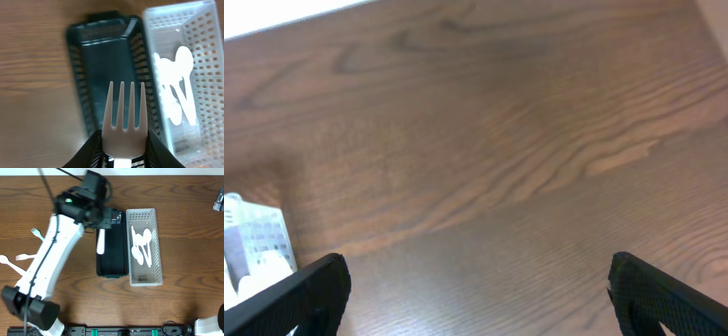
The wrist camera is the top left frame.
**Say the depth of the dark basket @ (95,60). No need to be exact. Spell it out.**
Three hundred seventeen millimetres.

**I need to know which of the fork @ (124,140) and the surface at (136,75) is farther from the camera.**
The surface at (136,75).

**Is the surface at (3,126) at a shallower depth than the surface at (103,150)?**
No.

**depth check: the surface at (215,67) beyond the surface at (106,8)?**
No.

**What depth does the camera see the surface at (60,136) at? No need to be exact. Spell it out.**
Three hundred twenty-four millimetres.

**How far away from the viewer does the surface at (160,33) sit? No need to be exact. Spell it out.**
Three hundred twenty-seven millimetres.

